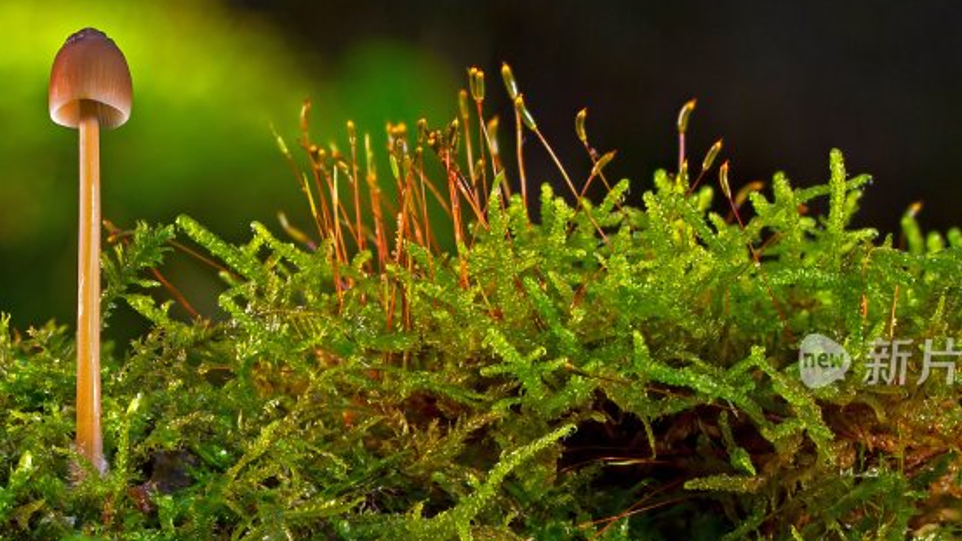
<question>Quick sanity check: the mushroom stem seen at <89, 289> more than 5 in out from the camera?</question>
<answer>Yes.</answer>
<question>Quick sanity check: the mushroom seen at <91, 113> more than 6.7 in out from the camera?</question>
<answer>Yes.</answer>
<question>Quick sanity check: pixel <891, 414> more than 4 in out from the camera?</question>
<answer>Yes.</answer>
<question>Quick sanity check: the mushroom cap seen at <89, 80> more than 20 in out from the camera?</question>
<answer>No.</answer>
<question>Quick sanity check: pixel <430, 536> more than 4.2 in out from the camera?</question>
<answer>Yes.</answer>
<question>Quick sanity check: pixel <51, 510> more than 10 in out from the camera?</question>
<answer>No.</answer>
